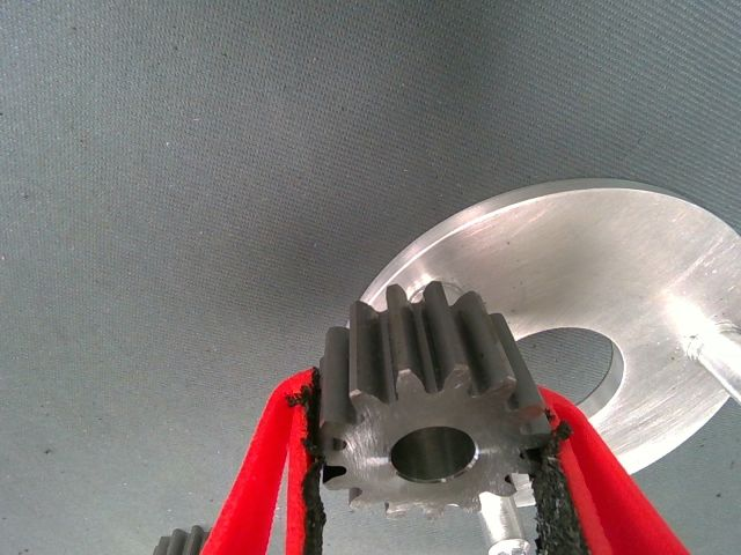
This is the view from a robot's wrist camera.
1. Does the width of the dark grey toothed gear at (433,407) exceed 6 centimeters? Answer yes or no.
No.
